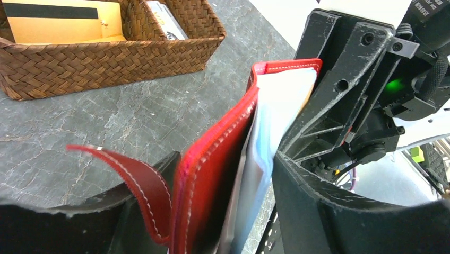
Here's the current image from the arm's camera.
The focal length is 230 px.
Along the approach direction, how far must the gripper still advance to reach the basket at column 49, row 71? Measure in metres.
0.096 metres.
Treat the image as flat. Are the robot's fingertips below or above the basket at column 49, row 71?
Below.
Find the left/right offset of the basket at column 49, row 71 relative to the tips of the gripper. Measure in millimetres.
Left: 165 millimetres.
